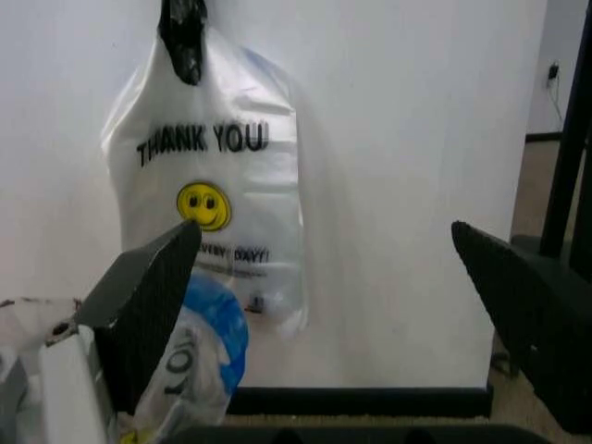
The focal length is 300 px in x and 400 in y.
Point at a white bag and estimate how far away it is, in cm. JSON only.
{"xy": [200, 147], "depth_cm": 47.8}
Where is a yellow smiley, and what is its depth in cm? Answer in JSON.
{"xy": [202, 203], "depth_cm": 49.4}
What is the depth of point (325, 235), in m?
0.520
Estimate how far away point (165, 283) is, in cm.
9.4
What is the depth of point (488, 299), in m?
0.100
